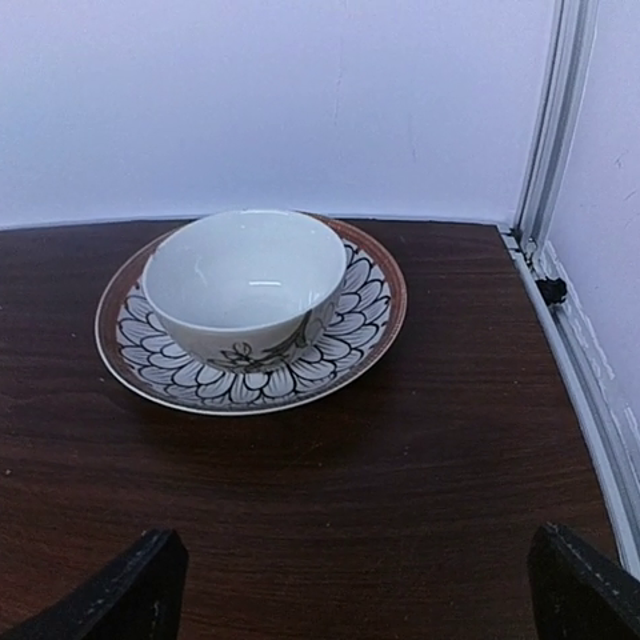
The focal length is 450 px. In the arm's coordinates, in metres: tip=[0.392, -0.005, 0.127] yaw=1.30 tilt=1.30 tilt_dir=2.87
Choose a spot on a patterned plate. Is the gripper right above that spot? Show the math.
Patterned plate: at (144, 359)
Going straight down, the gripper lands: below the image
Gap right in the image ~ -0.131 m
Gap up in the image ~ 0.151 m
Image right, in the arm's axes = (cos(yaw), sin(yaw)) = (cos(1.30), sin(1.30)) = (0.267, 0.964)
Image up, in the arm's axes = (-sin(yaw), cos(yaw)) = (-0.964, 0.267)
Move = gap right * image right + gap up * image up = -0.131 * (0.267, 0.964) + 0.151 * (-0.964, 0.267) = (-0.181, -0.086) m
New position = tip + move = (0.392, -0.005) + (-0.181, -0.086) = (0.211, -0.091) m
Distance to move = sqrt((-0.181)**2 + (-0.086)**2) = 0.200 m
Lined up (within 0.02 m)? 0.200 >= 0.02, so no
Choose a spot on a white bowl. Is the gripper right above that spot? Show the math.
White bowl: at (242, 286)
Going straight down, the gripper lands: below the image
Gap right in the image ~ -0.072 m
Gap up in the image ~ 0.200 m
Image right, in the arm's axes = (cos(yaw), sin(yaw)) = (cos(1.30), sin(1.30)) = (0.267, 0.964)
Image up, in the arm's axes = (-sin(yaw), cos(yaw)) = (-0.964, 0.267)
Move = gap right * image right + gap up * image up = -0.072 * (0.267, 0.964) + 0.200 * (-0.964, 0.267) = (-0.212, -0.016) m
New position = tip + move = (0.392, -0.005) + (-0.212, -0.016) = (0.180, -0.021) m
Distance to move = sqrt((-0.212)**2 + (-0.016)**2) = 0.213 m
Lined up (within 0.02 m)? 0.213 >= 0.02, so no
